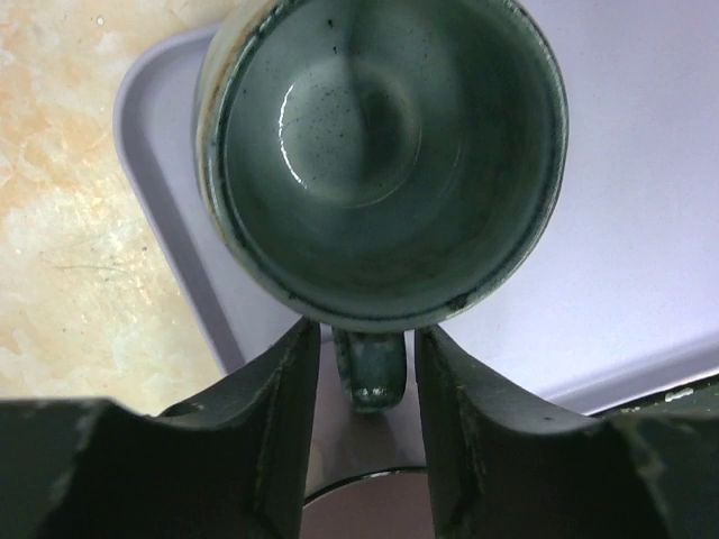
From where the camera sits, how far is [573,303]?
0.723 feet

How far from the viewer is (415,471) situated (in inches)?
5.04

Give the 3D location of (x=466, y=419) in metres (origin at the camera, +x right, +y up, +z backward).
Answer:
(0.016, -0.024, -0.069)

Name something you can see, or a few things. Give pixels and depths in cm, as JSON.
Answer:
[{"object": "lavender tray", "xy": [629, 224], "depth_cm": 20.9}, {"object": "grey-green cup", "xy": [381, 157], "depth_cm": 16.8}]

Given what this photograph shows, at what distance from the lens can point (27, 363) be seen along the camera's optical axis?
0.187m

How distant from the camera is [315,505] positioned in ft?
0.405

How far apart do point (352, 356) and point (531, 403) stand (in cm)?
5.7

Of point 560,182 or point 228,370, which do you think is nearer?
point 560,182

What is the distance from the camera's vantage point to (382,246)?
14.6cm

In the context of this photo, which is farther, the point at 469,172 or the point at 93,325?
the point at 93,325

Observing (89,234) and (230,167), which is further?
(89,234)

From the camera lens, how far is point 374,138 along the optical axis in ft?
0.544

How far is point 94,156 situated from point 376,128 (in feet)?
0.346

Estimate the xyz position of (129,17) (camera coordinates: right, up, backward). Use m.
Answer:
(-0.080, 0.086, -0.148)

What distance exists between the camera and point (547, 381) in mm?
236

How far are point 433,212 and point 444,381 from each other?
0.068 metres

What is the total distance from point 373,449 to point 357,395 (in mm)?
20

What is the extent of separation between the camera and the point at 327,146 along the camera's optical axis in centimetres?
16.6
